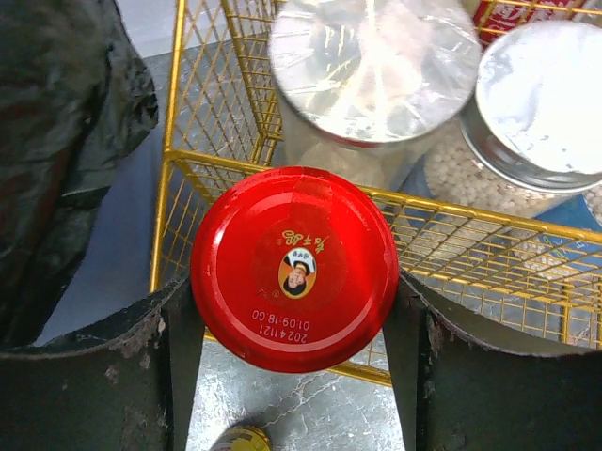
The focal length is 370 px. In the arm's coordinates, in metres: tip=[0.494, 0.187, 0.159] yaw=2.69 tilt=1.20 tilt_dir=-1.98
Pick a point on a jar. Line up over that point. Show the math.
Jar: pixel (371, 80)
Spot straight below the gripper: (293, 271)
Offset right in the picture ≈ 0.028 m
Offset up in the picture ≈ 0.049 m
Picture right, in the arm's axes = (cos(yaw), sin(yaw)) = (cos(2.69), sin(2.69)) = (-0.900, 0.436)
Picture up, in the arm's axes = (-sin(yaw), cos(yaw)) = (-0.436, -0.900)
Move = offset right × picture right + offset up × picture up = 0.028 × (-0.900, 0.436) + 0.049 × (-0.436, -0.900) = (-0.047, -0.032) m
Target = tip + move = (0.494, 0.187) + (-0.047, -0.032) = (0.447, 0.155) m
Distance to move = √((-0.047)² + (-0.032)²) = 0.057 m
Already lined up (within 0.02 m)? 0.057 ≥ 0.02, so no
